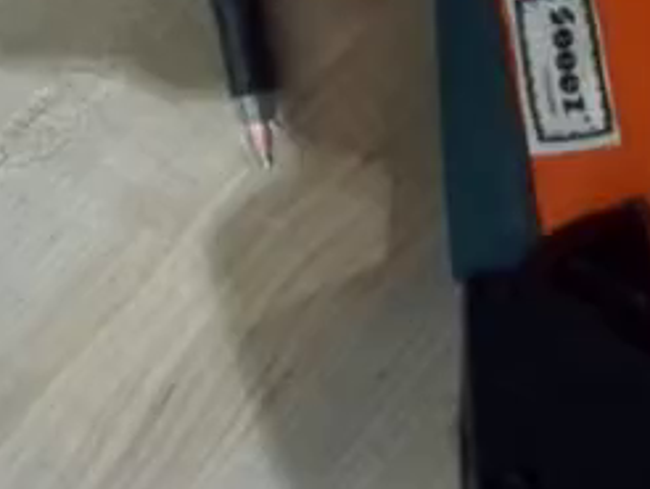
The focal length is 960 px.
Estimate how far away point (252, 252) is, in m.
0.234
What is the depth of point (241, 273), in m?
0.234
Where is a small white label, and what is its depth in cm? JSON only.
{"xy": [553, 38], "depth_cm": 19.2}
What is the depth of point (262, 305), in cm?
23.5
